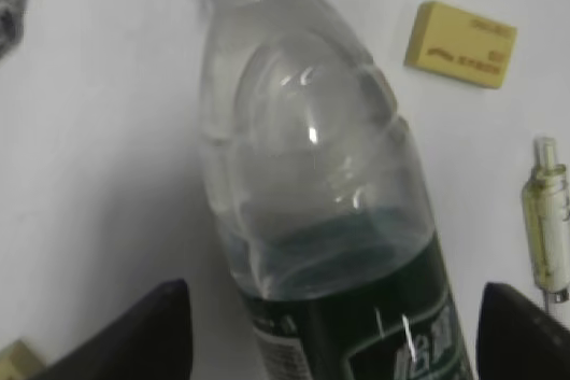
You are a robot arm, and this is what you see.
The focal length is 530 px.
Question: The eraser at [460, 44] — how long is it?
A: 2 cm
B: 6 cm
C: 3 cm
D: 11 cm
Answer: C

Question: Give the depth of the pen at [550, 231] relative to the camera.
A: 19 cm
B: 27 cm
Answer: A

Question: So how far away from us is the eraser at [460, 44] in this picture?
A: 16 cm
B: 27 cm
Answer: A

